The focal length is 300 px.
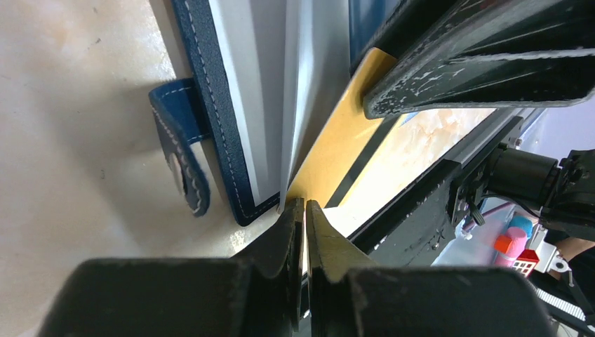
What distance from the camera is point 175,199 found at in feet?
0.353

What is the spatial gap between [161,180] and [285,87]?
58 mm

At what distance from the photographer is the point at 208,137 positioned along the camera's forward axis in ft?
0.351

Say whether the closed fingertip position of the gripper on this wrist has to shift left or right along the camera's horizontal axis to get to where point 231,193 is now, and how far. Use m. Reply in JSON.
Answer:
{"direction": "left", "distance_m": 0.028}

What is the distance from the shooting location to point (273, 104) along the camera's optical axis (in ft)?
0.396

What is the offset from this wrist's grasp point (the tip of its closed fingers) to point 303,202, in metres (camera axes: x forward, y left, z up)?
(-0.009, 0.000, 0.004)

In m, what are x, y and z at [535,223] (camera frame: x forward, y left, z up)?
(0.707, -0.549, -0.130)

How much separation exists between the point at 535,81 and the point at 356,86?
67 millimetres

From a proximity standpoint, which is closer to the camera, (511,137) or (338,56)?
(338,56)

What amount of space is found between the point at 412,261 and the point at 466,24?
262 millimetres

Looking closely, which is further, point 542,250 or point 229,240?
point 542,250

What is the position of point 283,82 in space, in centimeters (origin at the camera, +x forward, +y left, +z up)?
(12.1, 0.8, 3.4)

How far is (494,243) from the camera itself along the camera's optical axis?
649 mm

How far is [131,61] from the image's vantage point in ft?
0.275

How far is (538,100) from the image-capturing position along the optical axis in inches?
4.42

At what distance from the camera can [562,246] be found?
1.169m

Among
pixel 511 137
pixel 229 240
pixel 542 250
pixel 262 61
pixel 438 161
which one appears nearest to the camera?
pixel 262 61

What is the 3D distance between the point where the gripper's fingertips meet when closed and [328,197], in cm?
1.7

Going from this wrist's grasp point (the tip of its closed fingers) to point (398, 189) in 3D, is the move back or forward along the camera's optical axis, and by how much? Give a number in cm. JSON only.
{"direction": "forward", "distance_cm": 8.4}

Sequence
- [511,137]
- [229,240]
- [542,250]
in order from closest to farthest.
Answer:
[229,240], [511,137], [542,250]

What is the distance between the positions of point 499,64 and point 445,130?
6.36 inches

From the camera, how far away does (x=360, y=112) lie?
0.131 m

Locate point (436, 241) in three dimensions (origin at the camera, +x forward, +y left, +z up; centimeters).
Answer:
(32.8, -14.6, -7.9)

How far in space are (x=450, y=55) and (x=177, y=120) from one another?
0.301 ft

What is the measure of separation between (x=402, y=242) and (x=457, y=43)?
0.211 meters

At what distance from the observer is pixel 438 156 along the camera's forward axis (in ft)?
0.882

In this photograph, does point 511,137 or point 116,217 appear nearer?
point 116,217
